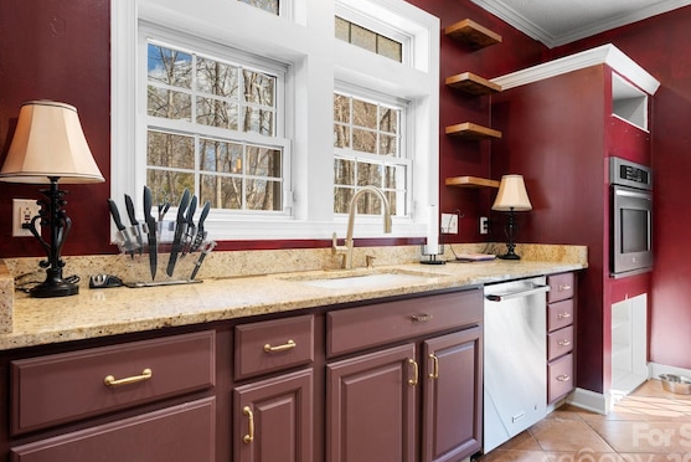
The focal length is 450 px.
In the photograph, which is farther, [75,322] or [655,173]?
[655,173]

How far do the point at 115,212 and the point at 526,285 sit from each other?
1912 mm

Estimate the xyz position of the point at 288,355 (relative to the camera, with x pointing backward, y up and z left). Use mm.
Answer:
(-1358, -376, 171)

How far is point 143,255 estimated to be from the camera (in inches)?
63.7

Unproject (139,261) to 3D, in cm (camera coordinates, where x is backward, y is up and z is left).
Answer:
(-161, -11, 73)

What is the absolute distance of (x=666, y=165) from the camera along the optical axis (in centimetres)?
318

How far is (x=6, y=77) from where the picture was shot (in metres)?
1.49

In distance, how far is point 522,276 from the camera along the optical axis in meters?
2.24

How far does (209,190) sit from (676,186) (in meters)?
3.20

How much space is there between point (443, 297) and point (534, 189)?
159 cm

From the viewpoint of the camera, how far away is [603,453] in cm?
217

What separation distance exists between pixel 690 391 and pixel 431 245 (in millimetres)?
2126

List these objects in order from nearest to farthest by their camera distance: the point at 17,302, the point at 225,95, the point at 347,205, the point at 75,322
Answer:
the point at 75,322 → the point at 17,302 → the point at 225,95 → the point at 347,205

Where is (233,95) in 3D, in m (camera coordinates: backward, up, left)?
(-2.17, 0.65, 0.53)

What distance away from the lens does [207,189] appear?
209 centimetres

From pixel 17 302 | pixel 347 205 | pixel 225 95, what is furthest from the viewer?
pixel 347 205

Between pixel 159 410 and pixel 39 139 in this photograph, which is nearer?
pixel 159 410

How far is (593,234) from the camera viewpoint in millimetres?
2707

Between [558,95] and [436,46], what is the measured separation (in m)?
0.87

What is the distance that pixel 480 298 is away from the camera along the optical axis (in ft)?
6.62

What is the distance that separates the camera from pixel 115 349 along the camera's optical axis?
3.44 ft

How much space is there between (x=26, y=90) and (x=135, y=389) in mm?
1098
